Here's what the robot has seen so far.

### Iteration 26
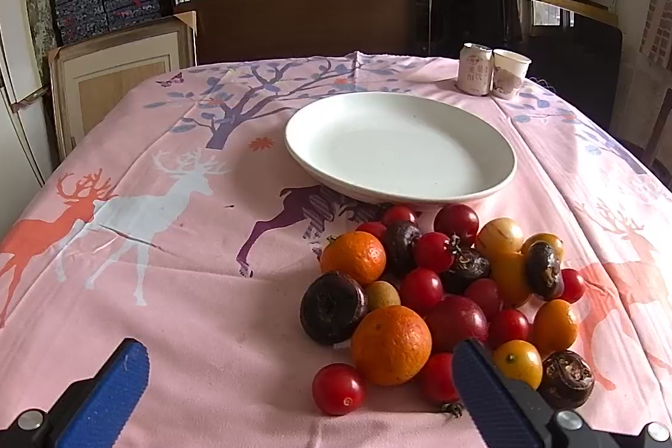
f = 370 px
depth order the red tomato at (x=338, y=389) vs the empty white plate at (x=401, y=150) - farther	The empty white plate

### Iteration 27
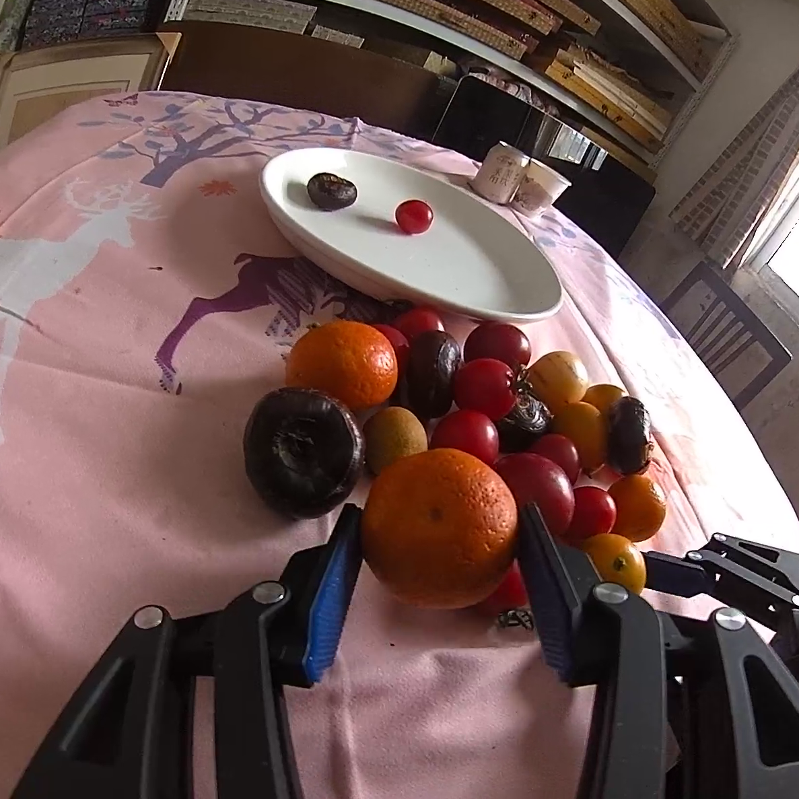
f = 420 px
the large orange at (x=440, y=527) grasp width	4.2 cm
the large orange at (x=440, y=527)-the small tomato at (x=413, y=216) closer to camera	The large orange
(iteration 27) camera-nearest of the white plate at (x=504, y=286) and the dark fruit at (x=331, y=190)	The dark fruit
